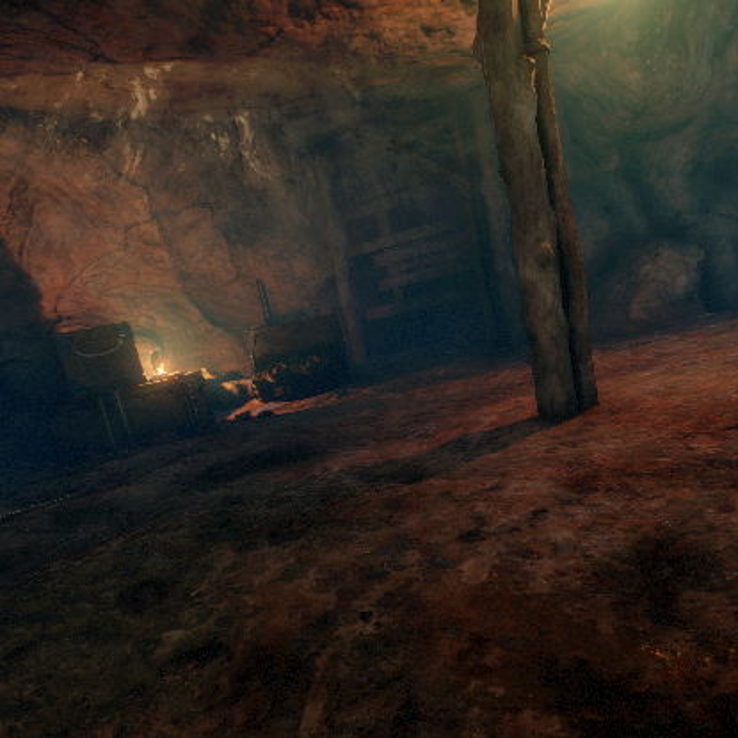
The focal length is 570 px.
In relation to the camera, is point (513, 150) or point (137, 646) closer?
point (137, 646)

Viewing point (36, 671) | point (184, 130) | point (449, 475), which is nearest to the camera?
point (36, 671)

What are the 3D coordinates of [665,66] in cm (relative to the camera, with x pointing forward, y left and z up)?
(890, -459, 461)

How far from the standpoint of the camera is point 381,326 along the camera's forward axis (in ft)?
44.0

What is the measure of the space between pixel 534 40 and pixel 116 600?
15.7 ft

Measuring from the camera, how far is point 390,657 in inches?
73.6

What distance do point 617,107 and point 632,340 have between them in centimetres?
415

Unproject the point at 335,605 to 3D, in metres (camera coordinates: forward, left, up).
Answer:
(2.24, 0.13, -0.96)

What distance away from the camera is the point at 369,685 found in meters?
1.76

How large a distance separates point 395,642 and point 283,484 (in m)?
2.71

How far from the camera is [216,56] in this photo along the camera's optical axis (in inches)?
275

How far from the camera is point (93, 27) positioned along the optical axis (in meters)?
6.30

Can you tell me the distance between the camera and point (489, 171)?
10.00 meters

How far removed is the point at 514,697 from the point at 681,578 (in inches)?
35.3

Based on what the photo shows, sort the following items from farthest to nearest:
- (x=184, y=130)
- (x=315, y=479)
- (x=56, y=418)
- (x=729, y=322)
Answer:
(x=184, y=130) > (x=56, y=418) > (x=729, y=322) > (x=315, y=479)

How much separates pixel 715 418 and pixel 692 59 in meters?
7.52

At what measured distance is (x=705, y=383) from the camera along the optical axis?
4700mm

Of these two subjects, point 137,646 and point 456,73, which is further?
point 456,73

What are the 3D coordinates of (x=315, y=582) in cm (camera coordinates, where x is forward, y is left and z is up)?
(248, 23, -96)

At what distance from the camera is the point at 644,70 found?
902cm

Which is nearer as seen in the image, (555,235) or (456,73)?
(555,235)

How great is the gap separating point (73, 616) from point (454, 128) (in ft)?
32.1

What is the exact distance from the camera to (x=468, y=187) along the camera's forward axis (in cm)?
1020
